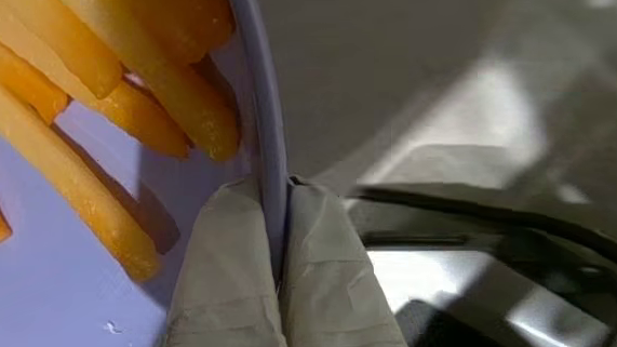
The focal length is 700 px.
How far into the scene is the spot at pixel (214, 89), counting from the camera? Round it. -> 13 cm.
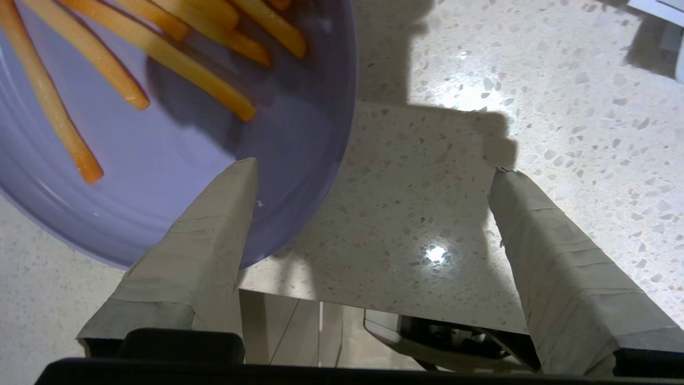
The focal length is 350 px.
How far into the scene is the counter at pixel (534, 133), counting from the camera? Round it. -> 14 cm.
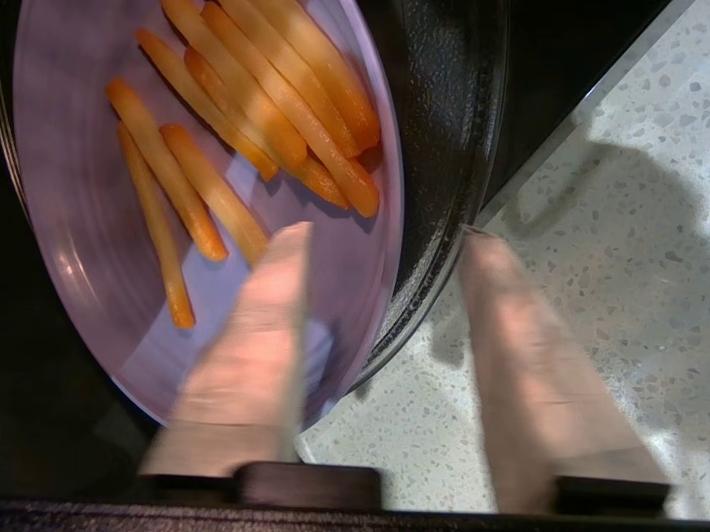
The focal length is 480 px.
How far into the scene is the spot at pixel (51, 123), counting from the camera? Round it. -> 17 cm.
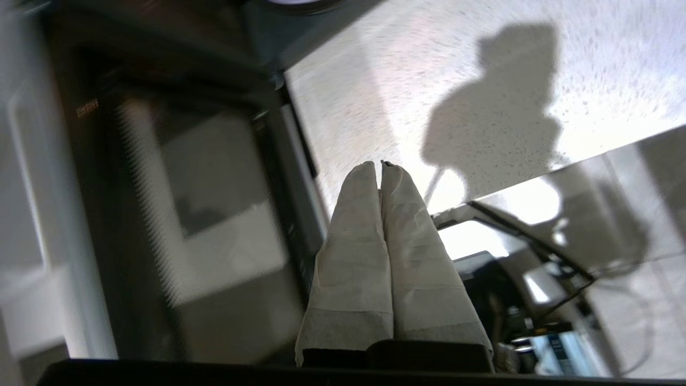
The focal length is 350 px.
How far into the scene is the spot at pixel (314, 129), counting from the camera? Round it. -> 44 cm.
